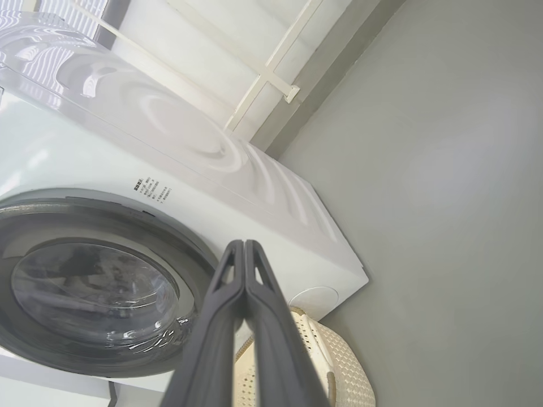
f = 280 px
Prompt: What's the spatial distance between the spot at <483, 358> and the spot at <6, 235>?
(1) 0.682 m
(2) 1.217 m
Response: 1

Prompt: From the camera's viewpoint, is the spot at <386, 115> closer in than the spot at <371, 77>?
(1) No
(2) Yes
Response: 2

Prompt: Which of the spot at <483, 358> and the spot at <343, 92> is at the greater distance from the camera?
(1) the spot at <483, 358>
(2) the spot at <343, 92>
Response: 2

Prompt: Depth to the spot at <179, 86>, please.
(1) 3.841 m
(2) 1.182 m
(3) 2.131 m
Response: 2

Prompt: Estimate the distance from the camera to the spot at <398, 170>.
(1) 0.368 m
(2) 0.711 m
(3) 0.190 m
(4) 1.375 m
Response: 2

